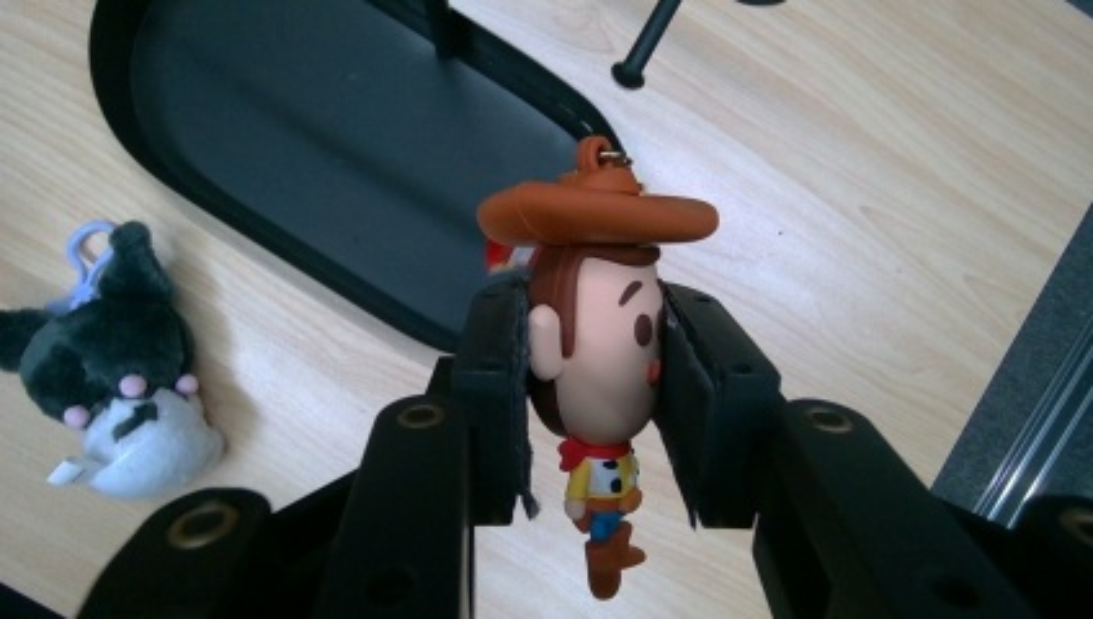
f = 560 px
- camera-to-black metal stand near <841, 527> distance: 3 inches
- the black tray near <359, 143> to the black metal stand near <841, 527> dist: 12 inches
